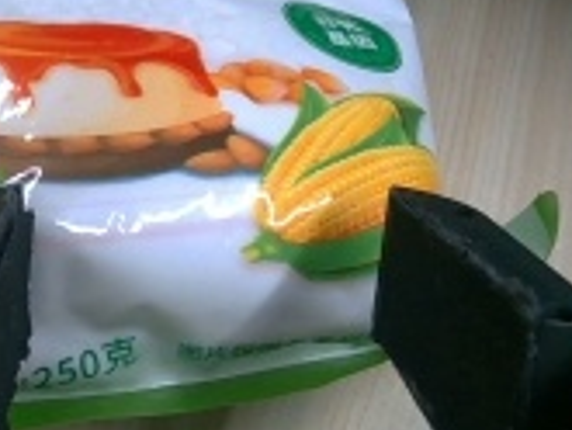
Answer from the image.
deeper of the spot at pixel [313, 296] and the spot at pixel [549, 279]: The spot at pixel [313, 296].
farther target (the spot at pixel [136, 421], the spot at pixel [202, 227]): The spot at pixel [136, 421].
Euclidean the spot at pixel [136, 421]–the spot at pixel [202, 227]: 5.1 centimetres.
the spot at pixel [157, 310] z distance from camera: 10.7 centimetres.
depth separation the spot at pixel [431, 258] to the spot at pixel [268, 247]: 2.2 centimetres.
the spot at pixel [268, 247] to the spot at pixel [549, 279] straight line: 4.2 centimetres.
